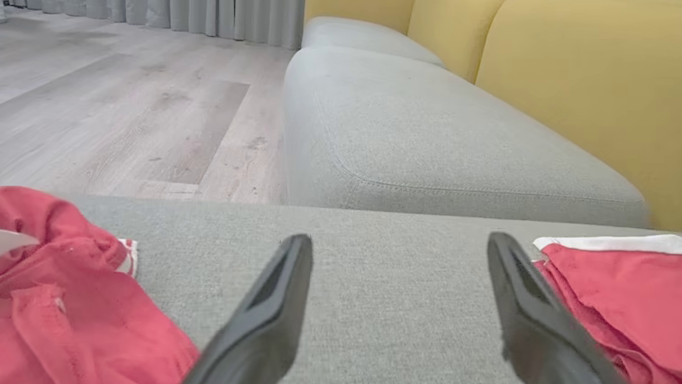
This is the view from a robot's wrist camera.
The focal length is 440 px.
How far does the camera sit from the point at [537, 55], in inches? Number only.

46.8

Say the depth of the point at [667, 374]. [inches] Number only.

7.6

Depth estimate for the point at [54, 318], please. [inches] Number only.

7.6

